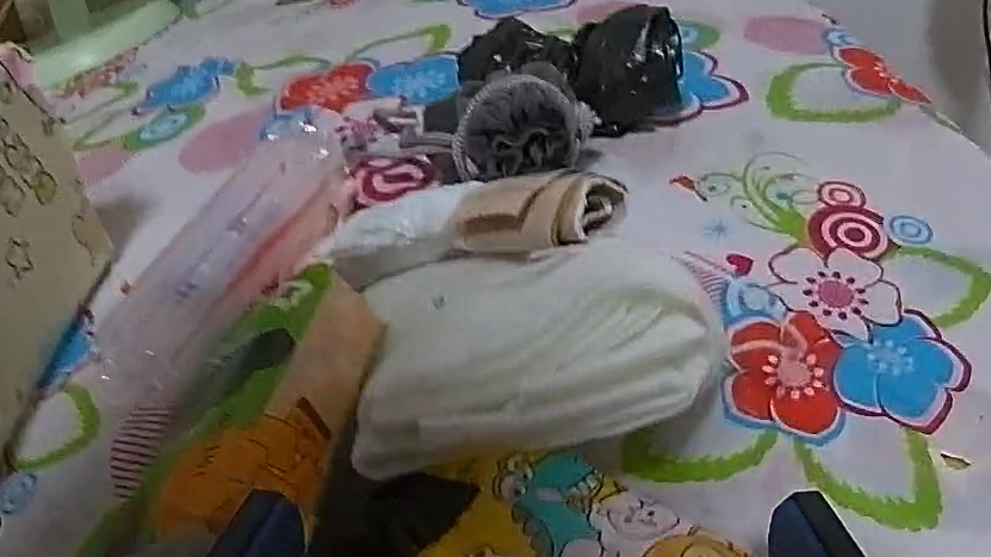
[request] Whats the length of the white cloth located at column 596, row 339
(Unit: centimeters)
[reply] 7 centimeters
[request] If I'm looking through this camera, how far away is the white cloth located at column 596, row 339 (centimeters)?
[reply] 13 centimeters
